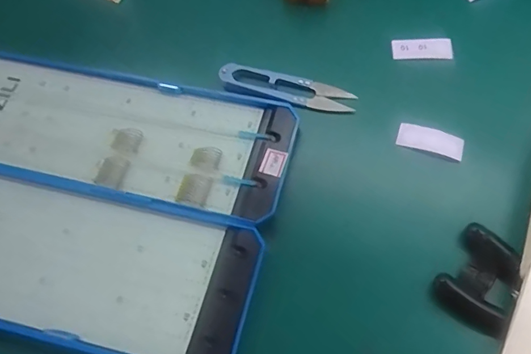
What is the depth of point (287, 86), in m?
0.33
